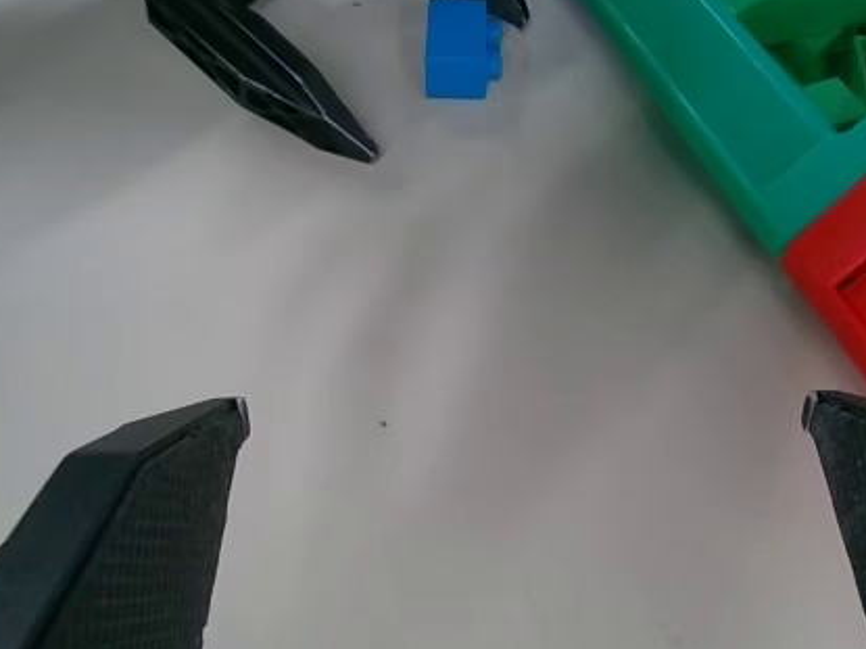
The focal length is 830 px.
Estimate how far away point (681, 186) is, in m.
0.26
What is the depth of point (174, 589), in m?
0.08
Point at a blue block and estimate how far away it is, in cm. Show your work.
Location: (464, 44)
Edges: (426, 49), (499, 49)
Apparent size = 499 - 426 = 73 px
Actual size ≈ 2.4 cm
Distance = focal length · actual size / apparent size = 830 · 2.4 / 73 = 27.3 cm
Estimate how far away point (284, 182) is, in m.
0.26
